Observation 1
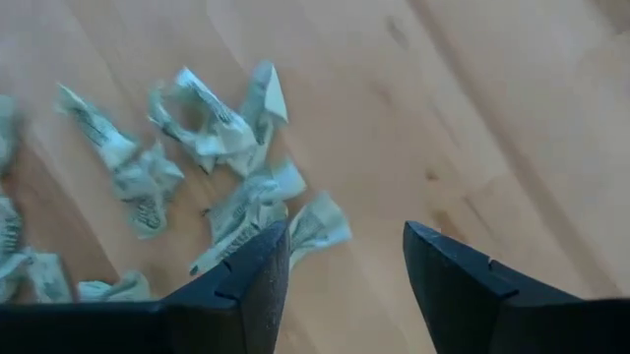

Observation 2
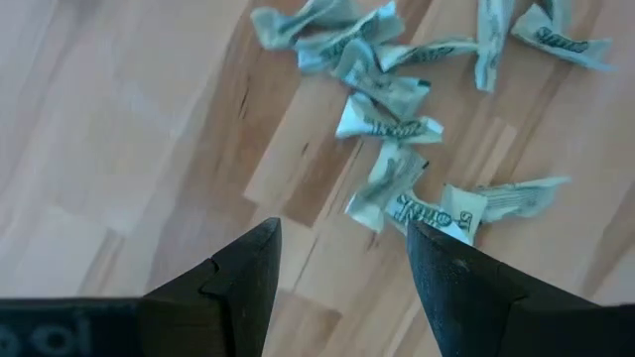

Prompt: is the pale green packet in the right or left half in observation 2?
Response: right

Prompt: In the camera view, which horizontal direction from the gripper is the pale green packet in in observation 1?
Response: left

